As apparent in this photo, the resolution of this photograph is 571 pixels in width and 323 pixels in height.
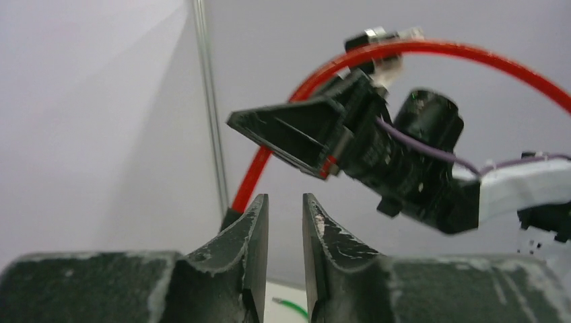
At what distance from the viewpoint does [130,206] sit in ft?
2.416

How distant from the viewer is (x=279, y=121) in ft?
0.784

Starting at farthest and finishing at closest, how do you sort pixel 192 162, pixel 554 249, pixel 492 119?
pixel 192 162
pixel 492 119
pixel 554 249

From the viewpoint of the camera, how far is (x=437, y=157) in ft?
0.962

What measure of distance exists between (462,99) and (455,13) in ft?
0.614

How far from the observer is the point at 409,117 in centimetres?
30.0

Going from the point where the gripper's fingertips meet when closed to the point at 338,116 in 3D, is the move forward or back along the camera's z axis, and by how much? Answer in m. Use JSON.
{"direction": "forward", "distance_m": 0.100}

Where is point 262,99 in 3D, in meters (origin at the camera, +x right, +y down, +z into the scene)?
(-0.085, -0.190, 0.885)

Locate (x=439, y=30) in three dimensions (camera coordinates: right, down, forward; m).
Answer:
(0.333, -0.295, 0.643)

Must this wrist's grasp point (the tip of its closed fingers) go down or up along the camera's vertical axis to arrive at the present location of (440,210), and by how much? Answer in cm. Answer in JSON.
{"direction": "down", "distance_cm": 3.3}

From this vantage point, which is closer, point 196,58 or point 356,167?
point 356,167

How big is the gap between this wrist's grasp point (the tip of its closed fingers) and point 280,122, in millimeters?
104

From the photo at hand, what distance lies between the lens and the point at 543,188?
36.5 centimetres

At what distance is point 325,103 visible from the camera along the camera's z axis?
0.245 metres

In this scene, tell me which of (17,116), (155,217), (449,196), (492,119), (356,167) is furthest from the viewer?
(155,217)

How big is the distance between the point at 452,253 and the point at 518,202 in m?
0.422

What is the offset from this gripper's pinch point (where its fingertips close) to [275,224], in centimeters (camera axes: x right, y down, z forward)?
(-4.8, 18.5, 80.9)

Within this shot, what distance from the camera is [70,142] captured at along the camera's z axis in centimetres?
61.7

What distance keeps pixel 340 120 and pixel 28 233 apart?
2.154 ft

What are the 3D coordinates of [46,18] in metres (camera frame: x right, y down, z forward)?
(-0.484, -0.287, 0.574)

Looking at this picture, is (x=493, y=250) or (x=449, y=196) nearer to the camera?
(x=449, y=196)

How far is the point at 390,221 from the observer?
2.544 ft

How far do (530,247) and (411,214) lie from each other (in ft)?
0.819

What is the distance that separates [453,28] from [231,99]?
2.077 feet

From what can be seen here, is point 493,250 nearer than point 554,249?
No

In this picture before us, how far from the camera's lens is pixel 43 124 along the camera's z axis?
0.574 metres

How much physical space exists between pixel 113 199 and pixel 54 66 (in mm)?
312
